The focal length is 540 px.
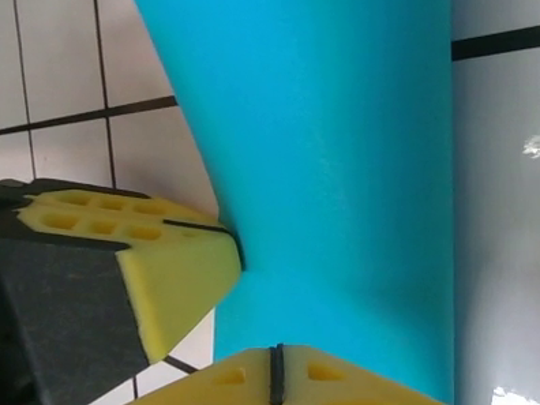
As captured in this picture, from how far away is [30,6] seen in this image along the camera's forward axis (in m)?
0.276

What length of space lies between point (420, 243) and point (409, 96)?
3.0 centimetres

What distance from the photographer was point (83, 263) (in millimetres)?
140

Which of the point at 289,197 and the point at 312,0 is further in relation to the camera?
the point at 289,197

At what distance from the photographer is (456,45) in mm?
109

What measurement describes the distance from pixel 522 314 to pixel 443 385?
0.074 feet

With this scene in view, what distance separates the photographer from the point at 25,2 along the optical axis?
0.281m

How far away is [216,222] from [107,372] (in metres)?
0.054

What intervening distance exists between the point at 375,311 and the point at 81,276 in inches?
2.98

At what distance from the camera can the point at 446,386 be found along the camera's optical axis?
115 mm

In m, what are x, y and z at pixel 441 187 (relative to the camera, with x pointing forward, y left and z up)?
(0.106, -0.034, 0.003)

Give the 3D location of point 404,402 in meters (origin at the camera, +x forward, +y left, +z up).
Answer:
(0.071, -0.017, -0.026)

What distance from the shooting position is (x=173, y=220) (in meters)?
0.168

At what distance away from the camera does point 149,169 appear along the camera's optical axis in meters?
0.208

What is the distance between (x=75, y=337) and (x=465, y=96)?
115 millimetres

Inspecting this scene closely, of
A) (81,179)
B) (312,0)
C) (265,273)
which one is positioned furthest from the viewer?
(81,179)

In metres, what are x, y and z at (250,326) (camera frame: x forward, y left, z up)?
(0.167, 0.006, -0.038)

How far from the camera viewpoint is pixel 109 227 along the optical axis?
157mm

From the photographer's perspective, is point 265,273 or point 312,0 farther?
point 265,273

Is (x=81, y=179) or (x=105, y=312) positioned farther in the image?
(x=81, y=179)

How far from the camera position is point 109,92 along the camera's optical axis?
0.223m

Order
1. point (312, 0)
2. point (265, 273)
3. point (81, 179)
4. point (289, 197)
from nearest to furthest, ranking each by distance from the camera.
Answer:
point (312, 0), point (289, 197), point (265, 273), point (81, 179)

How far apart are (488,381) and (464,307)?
0.016 metres
